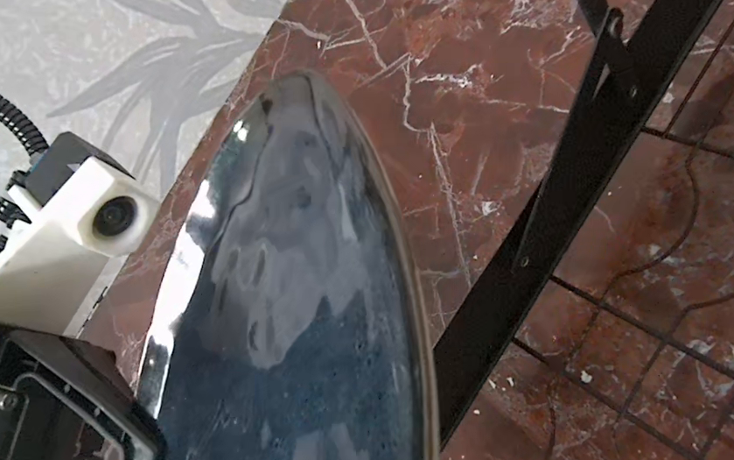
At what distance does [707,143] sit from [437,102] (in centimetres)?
20.7

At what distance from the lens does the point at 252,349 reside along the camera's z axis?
0.186 meters

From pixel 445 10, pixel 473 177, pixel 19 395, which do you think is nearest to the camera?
pixel 19 395

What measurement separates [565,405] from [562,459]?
26 mm

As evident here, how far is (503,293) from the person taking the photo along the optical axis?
0.964 ft

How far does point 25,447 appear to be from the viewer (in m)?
0.233

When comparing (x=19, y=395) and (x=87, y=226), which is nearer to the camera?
(x=19, y=395)

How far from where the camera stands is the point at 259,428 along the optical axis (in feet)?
0.558

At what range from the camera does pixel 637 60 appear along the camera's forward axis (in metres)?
0.291

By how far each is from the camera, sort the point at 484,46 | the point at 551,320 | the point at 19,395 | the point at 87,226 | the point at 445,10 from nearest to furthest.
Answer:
1. the point at 19,395
2. the point at 87,226
3. the point at 551,320
4. the point at 484,46
5. the point at 445,10

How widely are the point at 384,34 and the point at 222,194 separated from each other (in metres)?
0.347

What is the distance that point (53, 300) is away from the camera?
10.35 inches

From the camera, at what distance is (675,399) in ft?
0.901

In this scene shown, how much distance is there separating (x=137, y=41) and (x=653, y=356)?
599 millimetres

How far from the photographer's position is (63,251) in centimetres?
25.8

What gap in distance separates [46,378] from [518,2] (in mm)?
386

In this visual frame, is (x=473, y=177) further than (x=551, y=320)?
Yes

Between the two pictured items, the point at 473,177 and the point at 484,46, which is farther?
the point at 484,46

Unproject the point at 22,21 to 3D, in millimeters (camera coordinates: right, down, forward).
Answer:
(-335, -188, 599)

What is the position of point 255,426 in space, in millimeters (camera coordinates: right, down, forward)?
(-33, 54, 173)

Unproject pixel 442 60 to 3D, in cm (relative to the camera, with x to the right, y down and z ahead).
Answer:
(6.0, -12.4, 47.1)

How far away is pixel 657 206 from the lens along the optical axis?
1.048 feet

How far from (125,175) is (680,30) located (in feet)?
0.919
